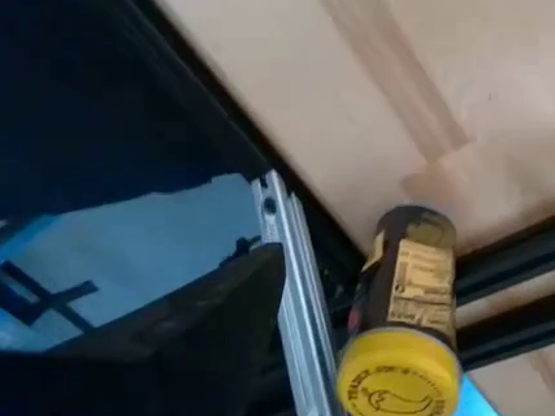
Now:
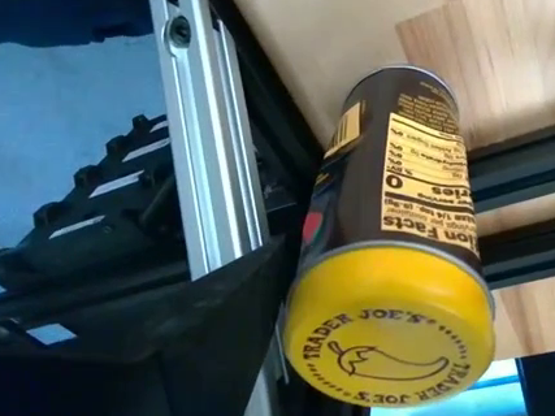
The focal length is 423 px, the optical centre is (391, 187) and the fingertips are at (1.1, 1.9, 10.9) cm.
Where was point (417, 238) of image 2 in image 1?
[408, 324]
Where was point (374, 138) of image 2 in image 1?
[390, 259]
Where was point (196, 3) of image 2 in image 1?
[278, 187]
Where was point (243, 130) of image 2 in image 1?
[311, 260]
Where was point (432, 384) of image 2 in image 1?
[426, 415]
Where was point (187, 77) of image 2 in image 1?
[275, 232]
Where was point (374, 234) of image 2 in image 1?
[384, 323]
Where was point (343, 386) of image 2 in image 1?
out of view
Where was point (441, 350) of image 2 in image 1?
[426, 391]
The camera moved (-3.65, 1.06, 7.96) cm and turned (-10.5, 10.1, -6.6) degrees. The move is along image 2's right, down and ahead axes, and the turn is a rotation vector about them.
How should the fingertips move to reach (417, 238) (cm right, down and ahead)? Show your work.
Match in image 1: (408, 324)
Lens distortion: small
Without the rotation = (408, 324) rotated by (10.5, -10.1, 6.6) degrees = (323, 240)
Disparity in x = 323 − 417 = -94 px
Pixels from centre = 323 − 391 = -68 px
Depth = (focal length × move right − pixels from centre × move ahead) / disparity = (423 × (-3.65) − (-68) × 7.96) / (-94) = (-1543.95 − (-541.28)) / (-94) = -1002.67 / (-94) = 10.7 cm
Right of the camera = (x − centre x) × depth / focal length = (417 − 391) × 10.7 / 423 = 0.7 cm
Down from the camera = (y − centre y) × depth / focal length = (238 − 187) × 10.7 / 423 = 1.3 cm
From the fingertips = (right, down, depth) − fingertips = (0.7, 1.3, 10.7) − (1.1, 1.9, 10.9) = (-0.4, -0.6, -0.2) cm
Between the fingers? yes
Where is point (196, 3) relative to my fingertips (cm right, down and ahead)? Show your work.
Match in image 1: (278, 187)
Lens distortion: small
Without the rotation = (278, 187) rotated by (10.5, -10.1, 6.6) degrees = (195, 87)
Disparity in y = 87 − 3 = 84 px
Pixels from centre = 87 − 187 = -100 px
Depth = (focal length × move down − pixels from centre × move ahead) / disparity = (423 × 1.06 − (-100) × 7.96) / 84 = (448.38 − (-796)) / 84 = 1244.38 / 84 = 14.8 cm
Right of the camera = (x − centre x) × depth / focal length = (196 − 391) × 14.8 / 423 = -6.8 cm
Down from the camera = (y − centre y) × depth / focal length = (3 − 187) × 14.8 / 423 = -6.4 cm
From the fingertips = (right, down, depth) − fingertips = (-6.8, -6.4, 14.8) − (1.1, 1.9, 10.9) = (-7.9, -8.3, 3.9) cm
Between the fingers? no
